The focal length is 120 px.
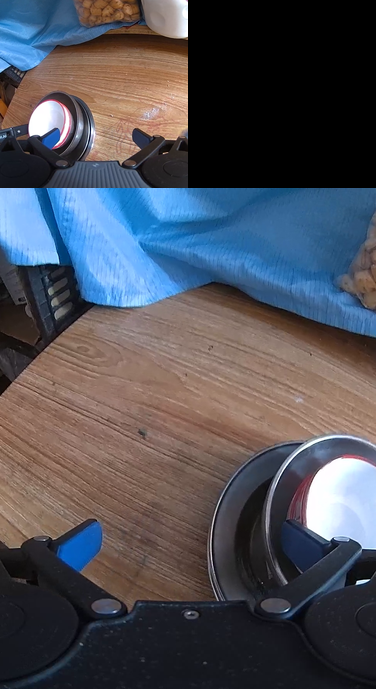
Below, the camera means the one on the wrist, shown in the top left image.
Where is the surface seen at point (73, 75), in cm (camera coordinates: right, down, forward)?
(-5.6, -5.2, 31.7)

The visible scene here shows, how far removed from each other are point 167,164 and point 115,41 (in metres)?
0.345

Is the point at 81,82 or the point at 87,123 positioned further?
the point at 81,82

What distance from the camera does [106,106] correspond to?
23.3 centimetres

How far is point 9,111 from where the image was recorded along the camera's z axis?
1.228 feet

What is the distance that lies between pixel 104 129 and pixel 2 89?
752mm

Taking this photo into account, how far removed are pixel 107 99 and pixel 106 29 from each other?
0.563 feet

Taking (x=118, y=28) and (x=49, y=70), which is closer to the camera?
(x=118, y=28)

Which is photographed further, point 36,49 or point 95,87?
point 36,49

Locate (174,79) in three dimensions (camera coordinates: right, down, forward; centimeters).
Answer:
(16.8, -3.3, 20.1)

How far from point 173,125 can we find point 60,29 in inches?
16.79

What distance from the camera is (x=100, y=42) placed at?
13.74 inches

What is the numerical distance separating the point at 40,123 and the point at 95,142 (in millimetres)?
106

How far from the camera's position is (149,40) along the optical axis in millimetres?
278

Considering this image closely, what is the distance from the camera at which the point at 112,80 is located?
0.853 feet

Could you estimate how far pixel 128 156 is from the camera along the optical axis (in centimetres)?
17.1

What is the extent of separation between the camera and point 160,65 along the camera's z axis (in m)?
0.229

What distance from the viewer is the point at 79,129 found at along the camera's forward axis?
6.94 inches

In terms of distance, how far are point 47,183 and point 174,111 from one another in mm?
216

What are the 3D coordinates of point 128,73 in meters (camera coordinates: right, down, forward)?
(0.076, -0.046, 0.252)

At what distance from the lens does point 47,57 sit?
434 millimetres

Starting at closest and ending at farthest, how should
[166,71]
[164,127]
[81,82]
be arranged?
1. [164,127]
2. [166,71]
3. [81,82]

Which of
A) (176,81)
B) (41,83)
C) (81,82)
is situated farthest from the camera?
(41,83)
